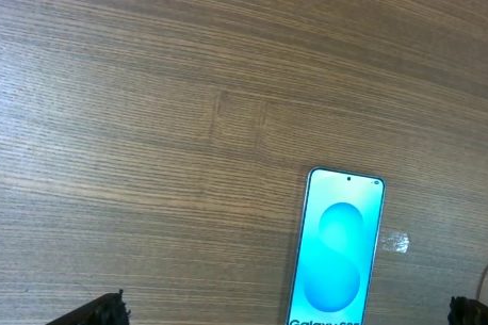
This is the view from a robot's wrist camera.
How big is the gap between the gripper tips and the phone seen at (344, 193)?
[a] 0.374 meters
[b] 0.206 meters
[b] 0.206 meters
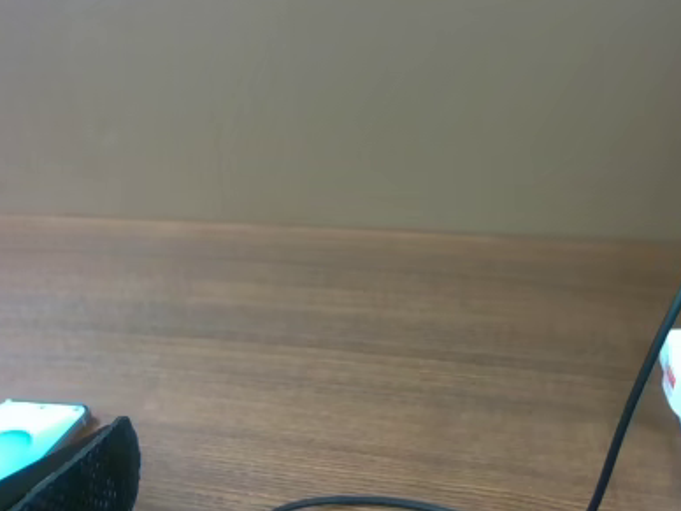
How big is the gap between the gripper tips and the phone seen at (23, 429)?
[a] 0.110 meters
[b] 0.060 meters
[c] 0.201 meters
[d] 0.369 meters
[d] 0.369 meters
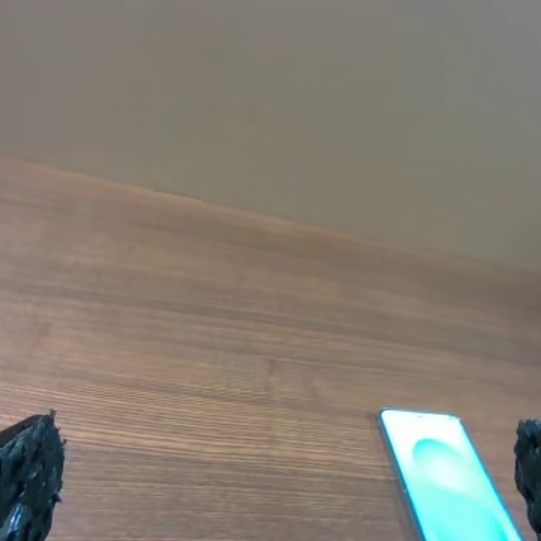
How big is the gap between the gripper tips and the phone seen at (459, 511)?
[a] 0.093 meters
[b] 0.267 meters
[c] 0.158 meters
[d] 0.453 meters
[b] 0.267 meters
